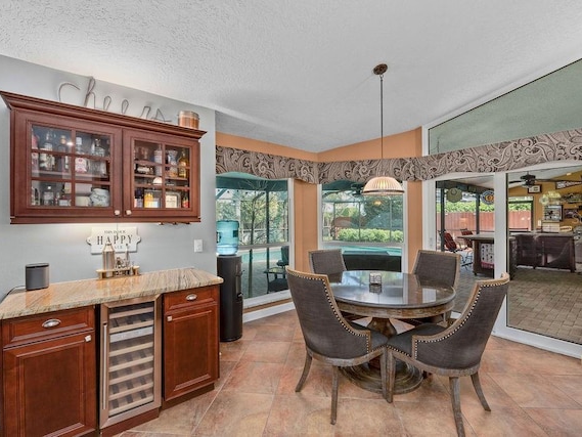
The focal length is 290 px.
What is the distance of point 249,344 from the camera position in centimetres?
323

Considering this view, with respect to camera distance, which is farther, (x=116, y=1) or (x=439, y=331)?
(x=439, y=331)

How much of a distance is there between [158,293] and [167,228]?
836 millimetres

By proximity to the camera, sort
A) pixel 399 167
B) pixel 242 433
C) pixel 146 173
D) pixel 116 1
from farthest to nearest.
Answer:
pixel 399 167 > pixel 146 173 > pixel 242 433 > pixel 116 1

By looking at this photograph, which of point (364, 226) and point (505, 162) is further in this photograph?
point (364, 226)

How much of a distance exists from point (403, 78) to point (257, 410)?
3.09 metres

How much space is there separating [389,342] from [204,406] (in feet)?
4.85

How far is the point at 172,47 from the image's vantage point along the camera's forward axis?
2.04 meters

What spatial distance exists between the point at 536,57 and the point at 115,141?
3.75 meters

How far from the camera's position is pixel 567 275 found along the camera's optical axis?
9.75ft

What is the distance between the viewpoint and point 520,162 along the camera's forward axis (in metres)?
2.90

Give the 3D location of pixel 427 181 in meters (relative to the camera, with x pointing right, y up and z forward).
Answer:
(1.90, 0.51, 3.92)

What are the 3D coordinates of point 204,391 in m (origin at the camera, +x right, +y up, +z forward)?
(-0.69, -1.38, 2.33)

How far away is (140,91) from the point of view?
8.55 feet

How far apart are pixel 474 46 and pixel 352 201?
103 inches

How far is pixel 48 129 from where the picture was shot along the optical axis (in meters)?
2.04

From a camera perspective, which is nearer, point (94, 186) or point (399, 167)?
point (94, 186)

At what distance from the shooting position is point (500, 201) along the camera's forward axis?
3.27 meters

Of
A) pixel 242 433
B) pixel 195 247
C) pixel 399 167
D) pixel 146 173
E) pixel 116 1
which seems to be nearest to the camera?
pixel 116 1

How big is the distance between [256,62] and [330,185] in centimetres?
273

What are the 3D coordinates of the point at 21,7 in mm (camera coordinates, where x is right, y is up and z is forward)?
(-1462, 1150, 1647)

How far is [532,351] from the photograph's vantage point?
2856 millimetres

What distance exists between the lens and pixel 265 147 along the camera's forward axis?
417 centimetres
